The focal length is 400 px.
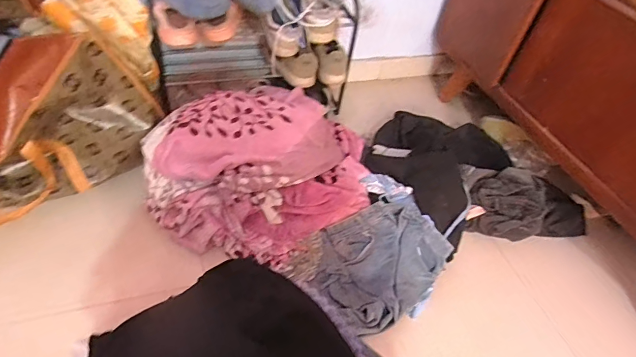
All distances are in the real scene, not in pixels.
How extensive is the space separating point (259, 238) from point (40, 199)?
541 millimetres

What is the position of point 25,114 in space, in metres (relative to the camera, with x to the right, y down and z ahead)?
(-0.602, -0.133, 0.794)

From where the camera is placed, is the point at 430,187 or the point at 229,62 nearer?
the point at 430,187

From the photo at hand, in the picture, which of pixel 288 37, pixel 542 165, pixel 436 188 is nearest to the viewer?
pixel 288 37

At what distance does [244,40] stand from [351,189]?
69.9cm

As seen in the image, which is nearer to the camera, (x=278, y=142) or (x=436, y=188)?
(x=278, y=142)

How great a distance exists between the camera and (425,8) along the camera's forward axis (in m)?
1.666

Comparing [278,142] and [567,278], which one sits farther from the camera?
[567,278]

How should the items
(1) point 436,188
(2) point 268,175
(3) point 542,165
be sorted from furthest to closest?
(3) point 542,165 > (1) point 436,188 > (2) point 268,175

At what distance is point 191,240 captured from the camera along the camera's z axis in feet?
3.222

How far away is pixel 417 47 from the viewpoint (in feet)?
5.633

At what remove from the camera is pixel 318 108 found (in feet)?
3.850

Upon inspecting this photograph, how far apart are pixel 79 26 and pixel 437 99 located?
1.253 metres

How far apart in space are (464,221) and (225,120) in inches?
27.86

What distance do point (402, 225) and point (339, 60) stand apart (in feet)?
1.807

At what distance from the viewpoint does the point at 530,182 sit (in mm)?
1203

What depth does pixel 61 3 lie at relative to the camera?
3.187 ft

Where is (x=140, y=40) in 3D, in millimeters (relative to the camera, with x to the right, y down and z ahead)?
(-466, -360, 1031)

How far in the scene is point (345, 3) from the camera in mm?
1274

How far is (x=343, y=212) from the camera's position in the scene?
40.41 inches

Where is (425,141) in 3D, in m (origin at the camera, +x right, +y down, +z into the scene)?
(0.313, -0.108, 1.201)

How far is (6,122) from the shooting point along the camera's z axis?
77.3 cm

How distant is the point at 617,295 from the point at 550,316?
0.208 metres
